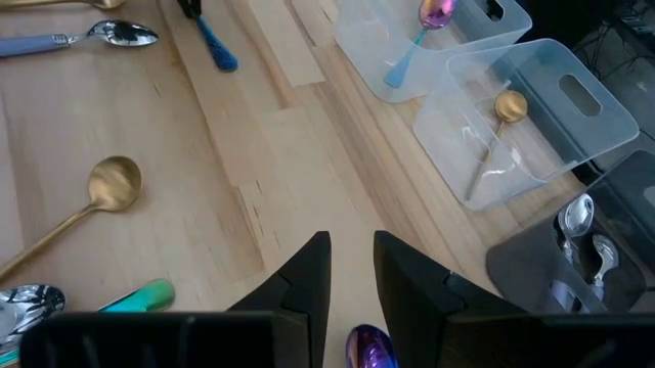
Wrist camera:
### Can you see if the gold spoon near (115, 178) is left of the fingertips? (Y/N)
Y

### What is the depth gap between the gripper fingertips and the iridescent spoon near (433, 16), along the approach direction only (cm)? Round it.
about 36 cm

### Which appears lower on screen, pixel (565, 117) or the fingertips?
the fingertips

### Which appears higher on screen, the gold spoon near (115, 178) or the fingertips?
the gold spoon near (115, 178)

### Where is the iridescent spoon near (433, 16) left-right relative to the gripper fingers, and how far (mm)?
121 mm to the right

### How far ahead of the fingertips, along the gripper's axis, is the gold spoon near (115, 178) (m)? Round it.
about 0.13 m

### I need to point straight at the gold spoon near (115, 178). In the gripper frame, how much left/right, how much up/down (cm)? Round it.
16 cm to the left, then 2 cm down

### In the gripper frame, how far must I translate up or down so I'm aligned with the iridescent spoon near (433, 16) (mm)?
108 mm up

